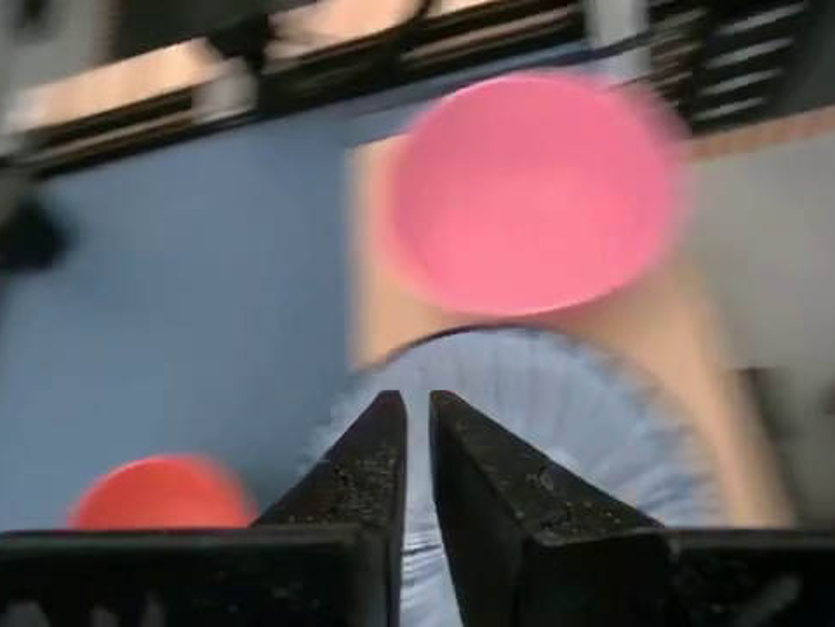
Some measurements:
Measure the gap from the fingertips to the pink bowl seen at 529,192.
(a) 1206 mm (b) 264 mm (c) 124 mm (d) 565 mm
b
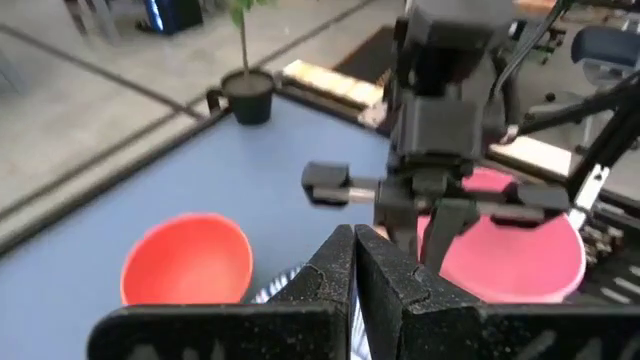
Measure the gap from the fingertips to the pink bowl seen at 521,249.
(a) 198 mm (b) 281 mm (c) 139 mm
b
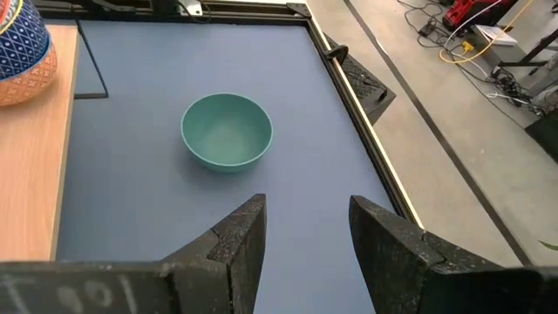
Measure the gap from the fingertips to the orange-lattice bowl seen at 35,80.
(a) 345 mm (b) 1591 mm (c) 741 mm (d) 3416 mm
a
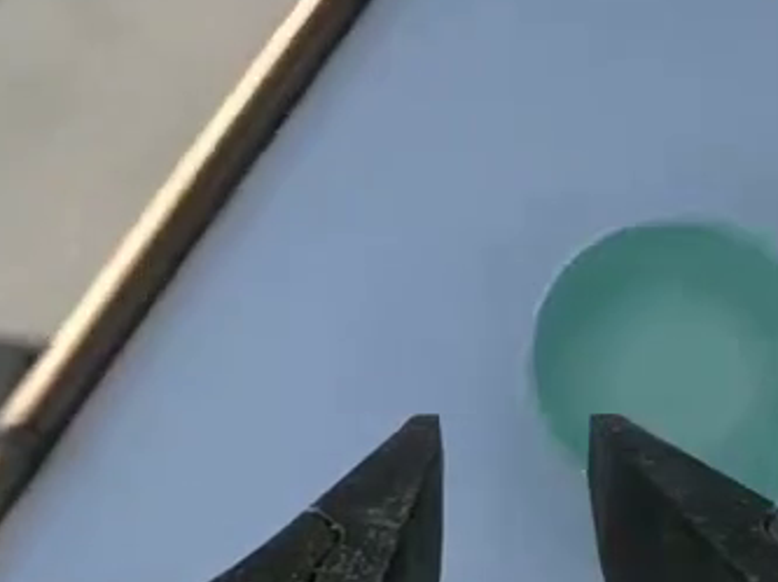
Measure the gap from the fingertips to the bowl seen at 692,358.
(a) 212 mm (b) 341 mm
b
